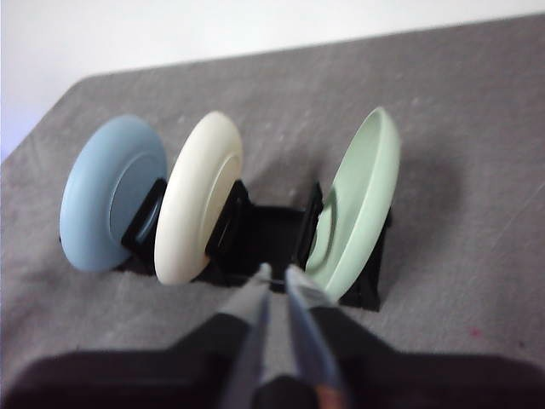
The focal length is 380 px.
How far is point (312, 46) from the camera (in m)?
0.744
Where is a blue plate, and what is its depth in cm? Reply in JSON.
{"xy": [122, 161], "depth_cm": 43.0}
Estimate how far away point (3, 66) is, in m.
1.045
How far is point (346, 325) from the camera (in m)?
0.091
